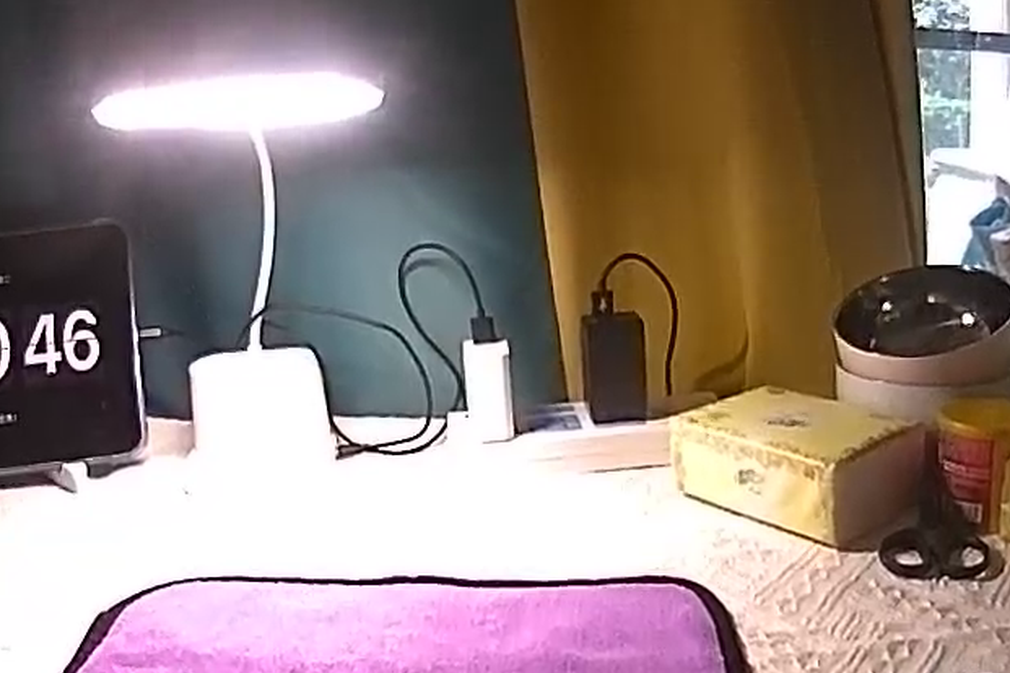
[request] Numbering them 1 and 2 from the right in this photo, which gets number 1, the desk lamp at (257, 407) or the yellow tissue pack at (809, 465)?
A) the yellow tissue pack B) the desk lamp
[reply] A
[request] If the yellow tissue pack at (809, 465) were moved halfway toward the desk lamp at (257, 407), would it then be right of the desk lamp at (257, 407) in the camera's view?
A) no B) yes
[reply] B
